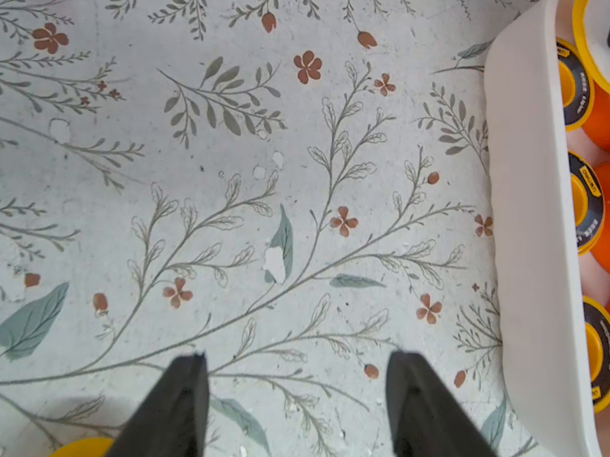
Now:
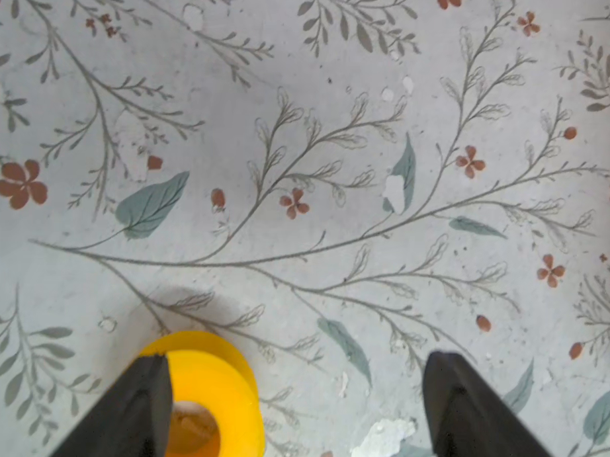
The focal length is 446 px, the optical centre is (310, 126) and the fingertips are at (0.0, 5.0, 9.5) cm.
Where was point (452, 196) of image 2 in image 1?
[329, 256]
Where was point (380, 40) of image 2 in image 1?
[247, 122]
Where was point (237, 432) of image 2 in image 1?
out of view
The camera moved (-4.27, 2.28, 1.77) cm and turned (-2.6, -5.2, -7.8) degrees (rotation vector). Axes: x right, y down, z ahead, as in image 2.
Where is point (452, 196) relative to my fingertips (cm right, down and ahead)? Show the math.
In image 1: (329, 256)
Lens distortion: small
Corrected for the turn = (329, 256) rotated by (2.6, 5.2, 7.8) degrees = (353, 239)
Disparity in x = 353 - 452 = -99 px
Pixels from centre = 353 - 310 = 43 px
Depth = (focal length * move right - pixels from centre * move ahead) / disparity = (446 * (-4.27) - 43 * 1.77) / (-99) = (-1904.42 - 76.11) / (-99) = -1980.53 / (-99) = 20.0 cm
Right of the camera: about 6.4 cm
Down from the camera: about 2.9 cm
From the fingertips = (right, down, depth) - fingertips = (6.4, 2.9, 20.0) - (0.0, 5.0, 9.5) = (6.4, -2.1, 10.5) cm
If I closed now, would that point be between the fingertips? no
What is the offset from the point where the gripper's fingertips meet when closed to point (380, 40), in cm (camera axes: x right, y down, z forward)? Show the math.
In image 1: (247, 122)
Lens distortion: small
Corrected for the turn = (247, 122) rotated by (2.6, 5.2, 7.8) degrees = (290, 96)
Disparity in x = 290 - 380 = -90 px
Pixels from centre = 290 - 310 = -20 px
Depth = (focal length * move right - pixels from centre * move ahead) / disparity = (446 * (-4.27) - (-20) * 1.77) / (-90) = (-1904.42 - (-35.4)) / (-90) = -1869.02 / (-90) = 20.8 cm
Right of the camera: about 3.3 cm
Down from the camera: about -3.7 cm
From the fingertips = (right, down, depth) - fingertips = (3.3, -3.7, 20.8) - (0.0, 5.0, 9.5) = (3.3, -8.7, 11.3) cm
If I closed now, would that point be between the fingertips? no
